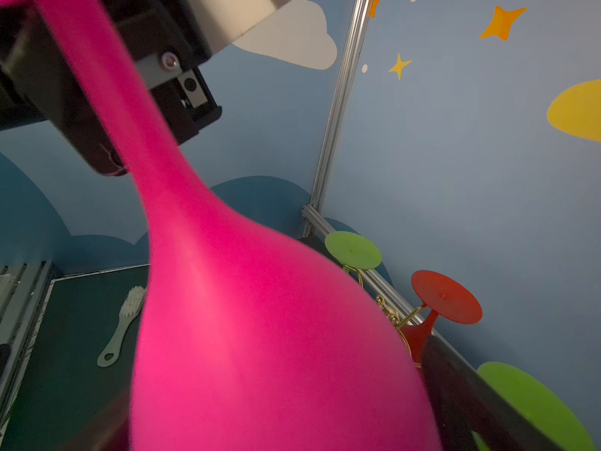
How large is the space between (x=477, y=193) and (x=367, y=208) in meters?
0.283

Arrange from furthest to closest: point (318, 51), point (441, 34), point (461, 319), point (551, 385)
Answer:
point (318, 51) > point (441, 34) > point (551, 385) > point (461, 319)

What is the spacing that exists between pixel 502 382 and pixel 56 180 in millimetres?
791

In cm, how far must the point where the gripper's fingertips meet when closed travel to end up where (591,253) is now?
49.0

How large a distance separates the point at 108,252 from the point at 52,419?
1.206ft

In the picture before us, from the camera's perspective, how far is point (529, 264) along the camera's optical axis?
16.75 inches

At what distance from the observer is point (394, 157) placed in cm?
61.9

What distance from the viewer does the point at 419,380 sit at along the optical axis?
2.84 inches

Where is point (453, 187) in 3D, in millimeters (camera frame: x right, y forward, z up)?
(309, 510, 73)

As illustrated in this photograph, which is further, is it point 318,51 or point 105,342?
point 318,51

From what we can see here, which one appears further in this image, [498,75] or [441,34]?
[441,34]

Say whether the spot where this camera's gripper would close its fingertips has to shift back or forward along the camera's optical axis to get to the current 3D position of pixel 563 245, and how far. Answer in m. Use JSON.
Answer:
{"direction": "forward", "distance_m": 0.288}

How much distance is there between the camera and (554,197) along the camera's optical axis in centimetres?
38.5

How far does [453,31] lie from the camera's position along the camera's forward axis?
470 millimetres

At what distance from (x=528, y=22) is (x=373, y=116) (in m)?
0.330

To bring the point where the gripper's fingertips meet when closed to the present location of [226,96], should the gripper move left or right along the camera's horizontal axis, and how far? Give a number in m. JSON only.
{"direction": "left", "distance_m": 0.182}

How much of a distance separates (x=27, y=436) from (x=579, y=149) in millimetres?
858

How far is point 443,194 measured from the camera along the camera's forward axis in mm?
531

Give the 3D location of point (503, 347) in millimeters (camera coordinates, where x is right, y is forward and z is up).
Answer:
(366, 476, -205)

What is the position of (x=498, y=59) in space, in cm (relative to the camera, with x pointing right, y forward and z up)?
(33.9, 41.7, 26.7)

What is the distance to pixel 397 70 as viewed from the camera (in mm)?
584

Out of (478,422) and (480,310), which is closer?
(478,422)

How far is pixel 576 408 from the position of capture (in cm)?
40.5

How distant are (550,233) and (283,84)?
62.3 centimetres

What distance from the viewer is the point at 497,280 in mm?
468

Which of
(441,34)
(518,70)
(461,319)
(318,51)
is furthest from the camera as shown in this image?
(318,51)

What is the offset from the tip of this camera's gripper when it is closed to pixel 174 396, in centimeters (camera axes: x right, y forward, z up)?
(-2.2, -4.9, 1.4)
